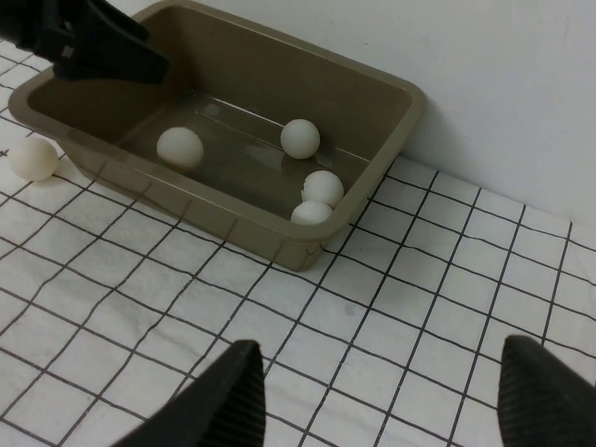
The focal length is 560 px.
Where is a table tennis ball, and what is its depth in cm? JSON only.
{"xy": [299, 132], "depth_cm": 56.2}
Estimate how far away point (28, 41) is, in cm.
35.9
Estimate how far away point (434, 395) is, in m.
0.43
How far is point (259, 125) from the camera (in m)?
0.61
